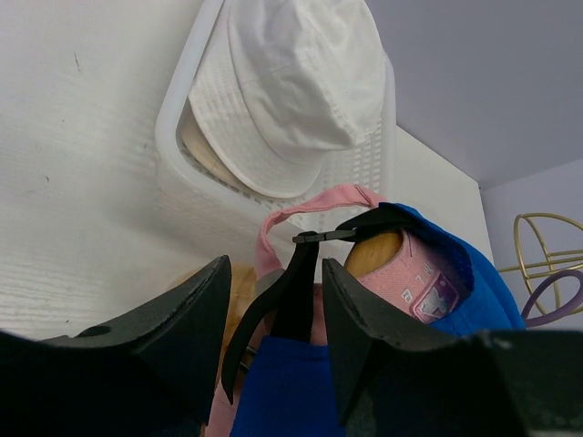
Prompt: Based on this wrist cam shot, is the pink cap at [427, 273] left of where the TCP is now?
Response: no

